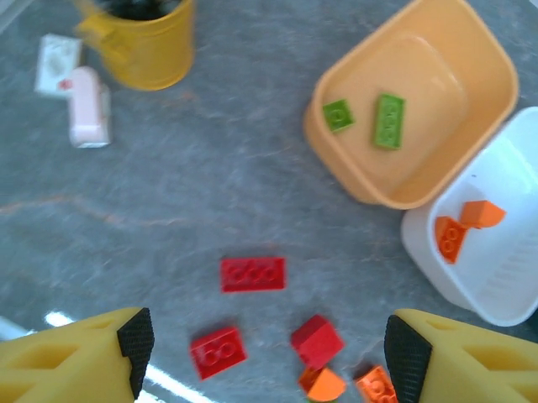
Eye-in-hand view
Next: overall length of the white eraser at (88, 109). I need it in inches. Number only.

2.8

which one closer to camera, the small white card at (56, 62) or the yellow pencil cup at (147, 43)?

yellow pencil cup

